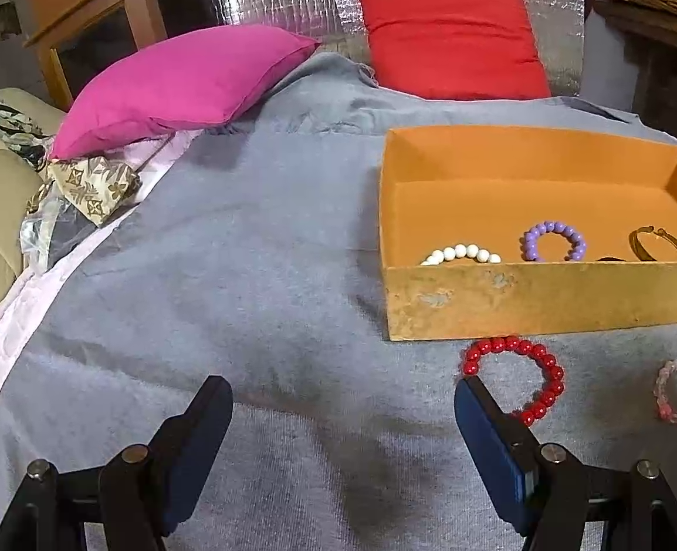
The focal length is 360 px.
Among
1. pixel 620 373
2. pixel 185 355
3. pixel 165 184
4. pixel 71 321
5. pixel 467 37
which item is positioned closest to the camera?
pixel 620 373

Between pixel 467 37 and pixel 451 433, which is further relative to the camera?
pixel 467 37

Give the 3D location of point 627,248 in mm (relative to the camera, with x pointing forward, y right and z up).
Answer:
(231, 243, 25)

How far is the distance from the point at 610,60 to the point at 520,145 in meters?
0.875

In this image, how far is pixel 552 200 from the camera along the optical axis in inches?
11.67

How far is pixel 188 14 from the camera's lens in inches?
29.05

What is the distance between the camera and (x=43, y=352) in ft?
0.868

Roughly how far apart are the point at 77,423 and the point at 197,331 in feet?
0.416

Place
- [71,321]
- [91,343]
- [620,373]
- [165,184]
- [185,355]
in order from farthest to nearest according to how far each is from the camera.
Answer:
[165,184] → [71,321] → [91,343] → [185,355] → [620,373]

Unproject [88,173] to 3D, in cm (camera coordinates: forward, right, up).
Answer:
(48.2, -41.9, 17.4)

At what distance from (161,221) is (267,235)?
0.537 ft

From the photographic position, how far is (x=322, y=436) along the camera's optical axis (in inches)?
7.20

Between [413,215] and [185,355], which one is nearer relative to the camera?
[185,355]

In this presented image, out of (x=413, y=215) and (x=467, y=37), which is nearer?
(x=413, y=215)

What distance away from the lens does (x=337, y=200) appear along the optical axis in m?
0.359

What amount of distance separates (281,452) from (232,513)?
0.149 ft

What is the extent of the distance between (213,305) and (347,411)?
140 mm

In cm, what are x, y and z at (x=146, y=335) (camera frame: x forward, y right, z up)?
(25.9, -15.5, -4.8)

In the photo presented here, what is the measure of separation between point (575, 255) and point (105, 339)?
388mm

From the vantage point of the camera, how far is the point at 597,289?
0.545 feet

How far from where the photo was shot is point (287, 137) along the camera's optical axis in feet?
1.576

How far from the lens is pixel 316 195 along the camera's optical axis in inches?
14.60

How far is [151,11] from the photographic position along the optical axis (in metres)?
0.580
